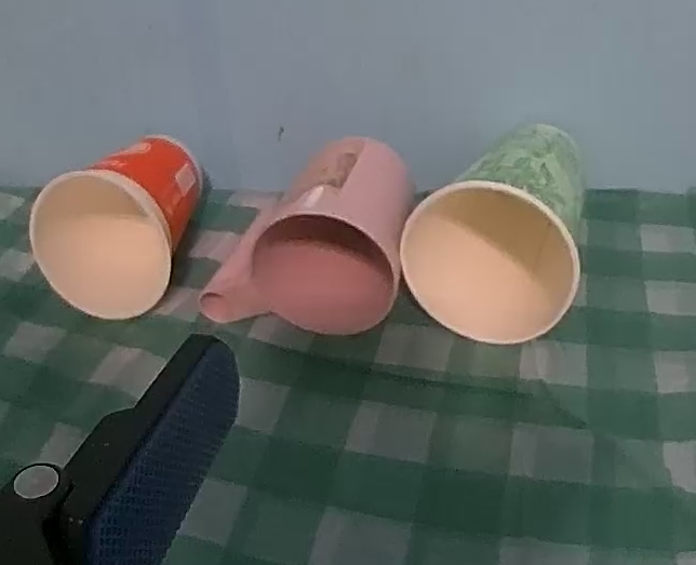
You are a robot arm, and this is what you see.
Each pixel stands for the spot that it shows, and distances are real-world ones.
What's the distance between pixel (320, 519) and pixel (134, 274)? Round it.
About 20 centimeters.

Find the distance between pixel (241, 120) and the camera. Round it.
About 44 centimeters.

Tell me the distance from the camera to pixel (134, 274). Round it.
About 39 centimeters.

please estimate depth for pixel (320, 519)
Round it.
About 26 centimeters.

What is the depth value of pixel (84, 200)? Round it.
About 37 centimeters.

